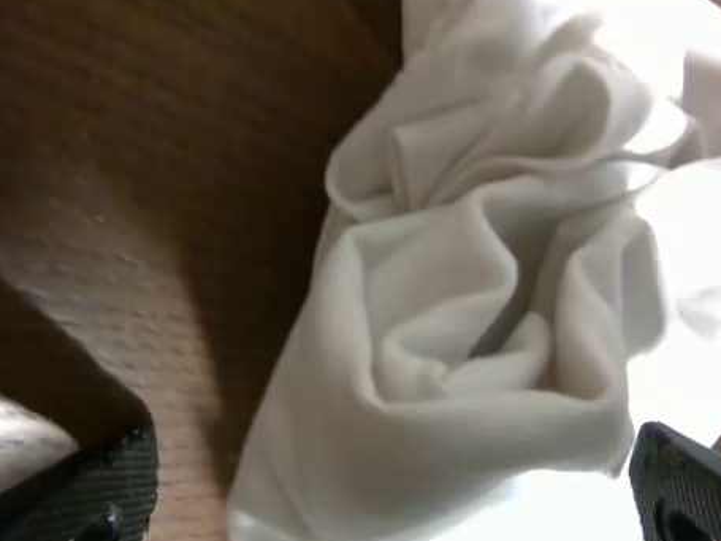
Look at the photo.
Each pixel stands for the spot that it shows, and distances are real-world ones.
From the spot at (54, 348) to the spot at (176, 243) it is 2.5 cm.
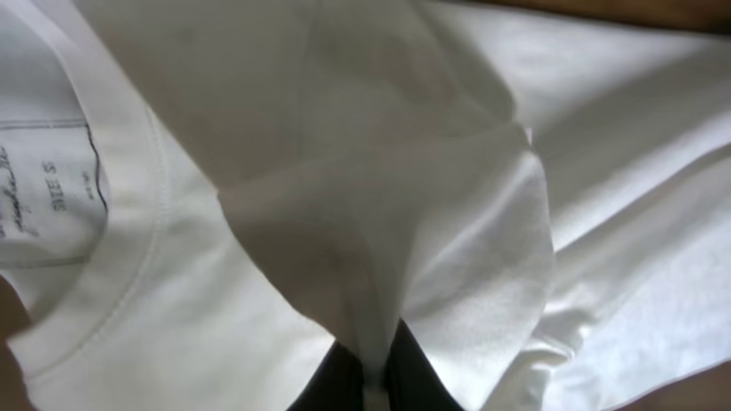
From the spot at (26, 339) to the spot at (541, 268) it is 24.4 cm.
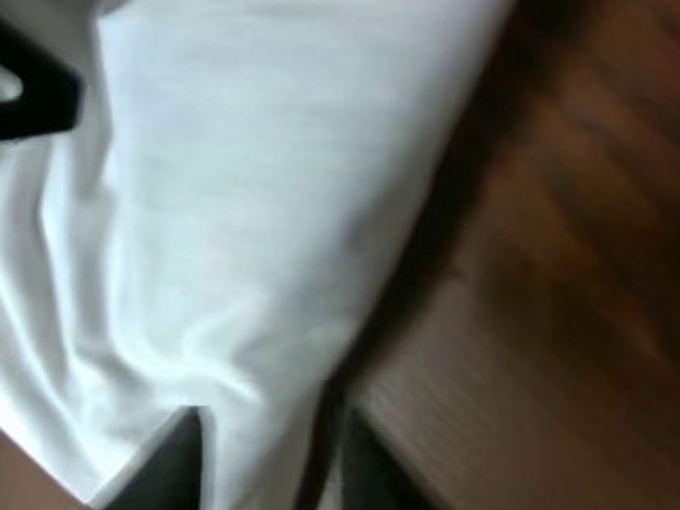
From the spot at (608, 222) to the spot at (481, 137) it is 3.9 cm.
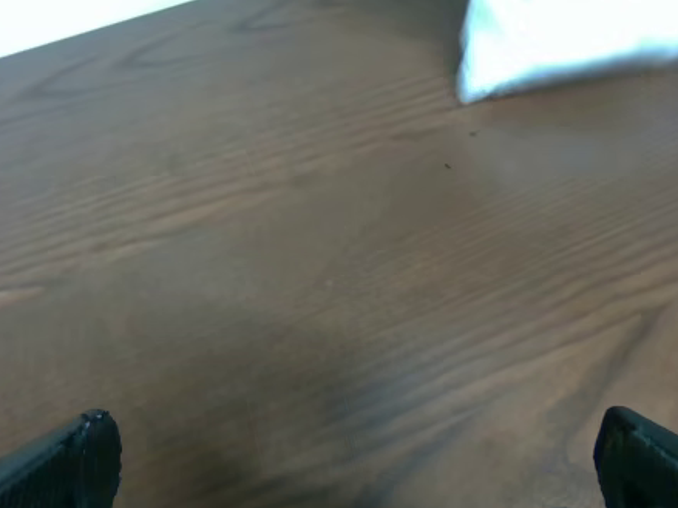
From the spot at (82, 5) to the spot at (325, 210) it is 39.7 cm.
